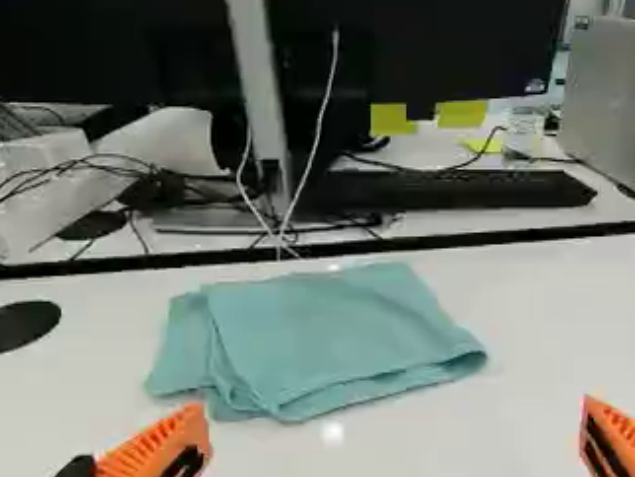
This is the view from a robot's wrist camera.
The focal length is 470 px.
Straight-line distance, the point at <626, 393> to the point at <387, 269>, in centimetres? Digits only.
27.2
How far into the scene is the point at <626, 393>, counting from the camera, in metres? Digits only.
0.348
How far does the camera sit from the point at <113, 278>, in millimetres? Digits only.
586
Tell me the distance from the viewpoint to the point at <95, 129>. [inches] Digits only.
32.4
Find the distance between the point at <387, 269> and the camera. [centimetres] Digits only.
52.9
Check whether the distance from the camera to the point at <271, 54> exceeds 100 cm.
no
